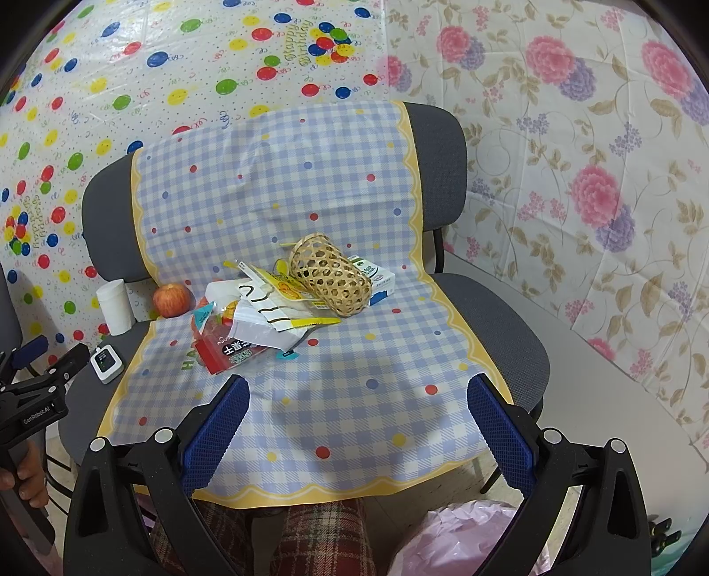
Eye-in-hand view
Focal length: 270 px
If the robot was trying to centre the red apple, did its aim overshoot to the left?
(A) yes
(B) no
B
To hold on to the red apple for as long as possible while panning, which way should the camera go, right or left?
(A) right
(B) left
B
